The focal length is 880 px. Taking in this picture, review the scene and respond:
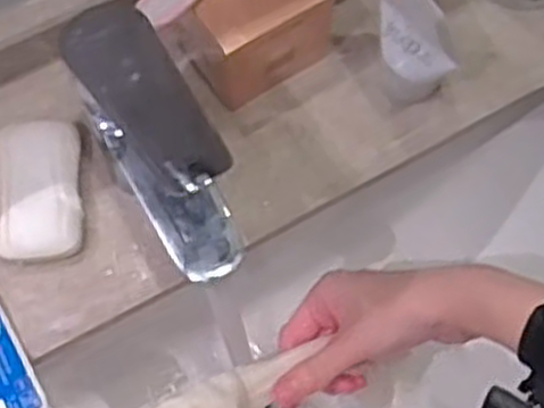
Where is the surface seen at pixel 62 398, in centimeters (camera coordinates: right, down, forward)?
(-14.8, 13.7, 61.9)

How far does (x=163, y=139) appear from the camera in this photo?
13.84 inches

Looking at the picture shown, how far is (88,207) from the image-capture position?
1.661 feet

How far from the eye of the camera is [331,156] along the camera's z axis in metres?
0.519

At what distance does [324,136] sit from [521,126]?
16.2 centimetres

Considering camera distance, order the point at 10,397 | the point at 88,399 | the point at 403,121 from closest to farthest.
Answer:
the point at 10,397 < the point at 403,121 < the point at 88,399

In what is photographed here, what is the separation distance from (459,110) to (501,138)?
0.105 meters

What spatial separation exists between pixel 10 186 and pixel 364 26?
237 millimetres

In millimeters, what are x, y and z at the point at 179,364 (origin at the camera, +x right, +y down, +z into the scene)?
(-67, 115, 634)

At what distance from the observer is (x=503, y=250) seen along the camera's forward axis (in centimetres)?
63.8

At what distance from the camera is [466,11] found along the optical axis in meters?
0.554

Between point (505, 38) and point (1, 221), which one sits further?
point (505, 38)

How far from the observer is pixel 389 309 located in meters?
0.475

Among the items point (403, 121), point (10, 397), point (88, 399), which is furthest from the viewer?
point (88, 399)

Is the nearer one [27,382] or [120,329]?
[27,382]

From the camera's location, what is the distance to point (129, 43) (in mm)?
390

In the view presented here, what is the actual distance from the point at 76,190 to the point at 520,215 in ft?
1.025

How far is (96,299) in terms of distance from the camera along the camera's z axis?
0.489m

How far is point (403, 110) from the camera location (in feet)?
1.742

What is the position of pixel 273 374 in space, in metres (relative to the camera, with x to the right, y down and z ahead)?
(0.001, 0.095, 0.495)

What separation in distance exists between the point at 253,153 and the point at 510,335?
182 mm

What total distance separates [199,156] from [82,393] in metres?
0.336
